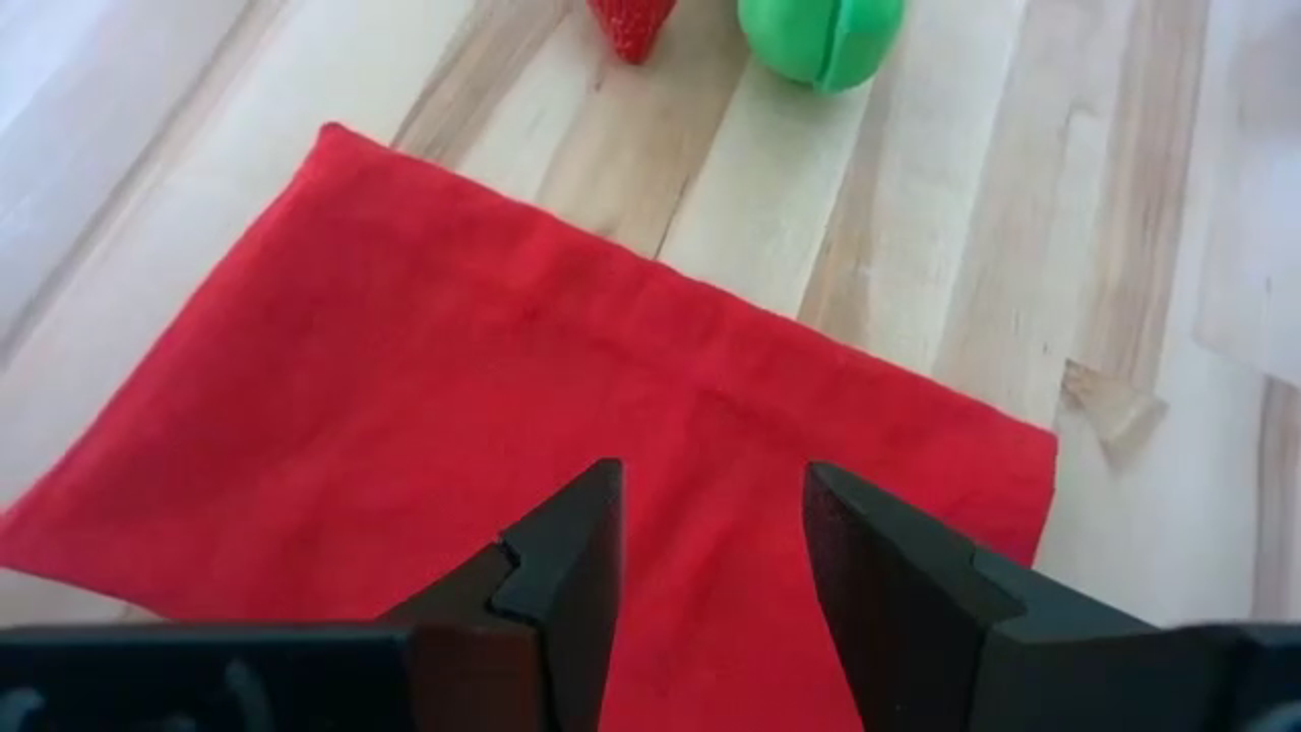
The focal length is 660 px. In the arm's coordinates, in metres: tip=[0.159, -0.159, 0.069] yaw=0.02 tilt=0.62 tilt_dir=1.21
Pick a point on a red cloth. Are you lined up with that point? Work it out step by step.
Red cloth: at (549, 425)
Going straight down, the gripper lands at: (617, 501)
Error right in the image ≈ -0.021 m
Error up in the image ≈ 0.020 m
Image right, in the arm's axes = (cos(yaw), sin(yaw)) = (cos(0.02), sin(0.02)) = (1.000, 0.020)
Image up, in the arm's axes = (-sin(yaw), cos(yaw)) = (-0.020, 1.000)
Move = error right · image right + error up · image up = -0.021 · (1.000, 0.020) + 0.020 · (-0.020, 1.000) = (-0.021, 0.020) m
Goal = tip + move = (0.159, -0.159) + (-0.021, 0.020) = (0.138, -0.139) m
Length of the move = √((-0.021)² + 0.020²) = 0.029 m
Lined up (within 0.02 m)? 0.029 ≥ 0.02, so no
